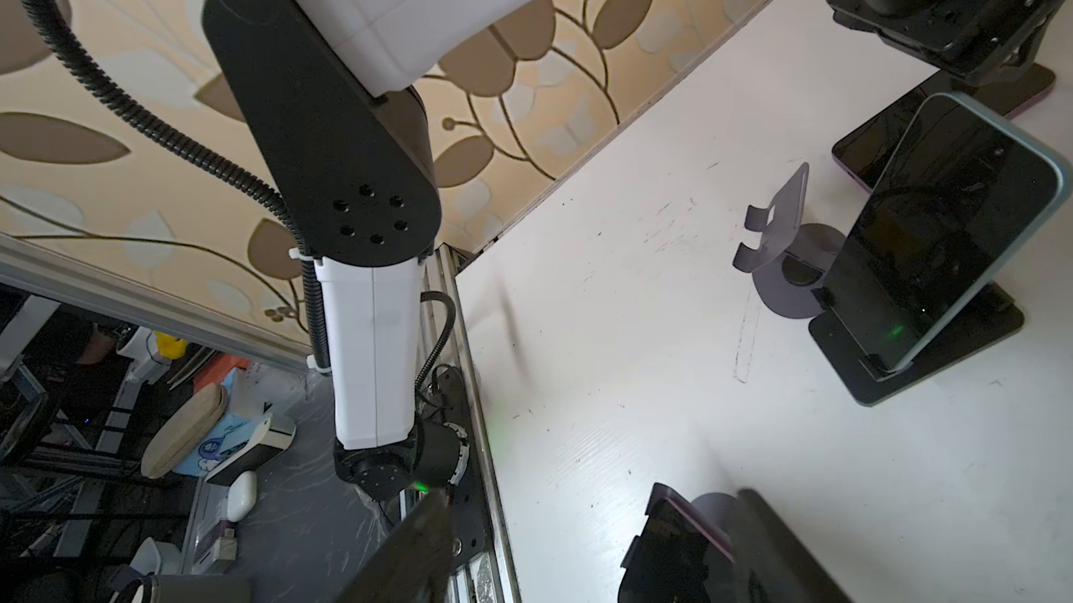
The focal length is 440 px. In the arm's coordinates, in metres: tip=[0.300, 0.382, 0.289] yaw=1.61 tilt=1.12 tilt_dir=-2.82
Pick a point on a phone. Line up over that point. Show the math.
Phone: pixel (974, 183)
Going straight down, the gripper lands at: (795, 560)
Offset right in the picture: about 0.132 m
Offset up in the picture: about 0.132 m
Picture right, in the arm's axes = (cos(yaw), sin(yaw)) = (cos(1.61), sin(1.61)) = (-0.039, 0.999)
Picture up, in the arm's axes = (-sin(yaw), cos(yaw)) = (-0.999, -0.039)
Move = offset right * picture right + offset up * picture up = 0.132 * (-0.039, 0.999) + 0.132 * (-0.999, -0.039) = (-0.137, 0.127) m
New position = tip + move = (0.300, 0.382) + (-0.137, 0.127) = (0.163, 0.509) m
Distance to move = sqrt((-0.137)^2 + 0.127^2) = 0.187 m
Already lined up (within 0.02 m)? 0.187 >= 0.02, so no
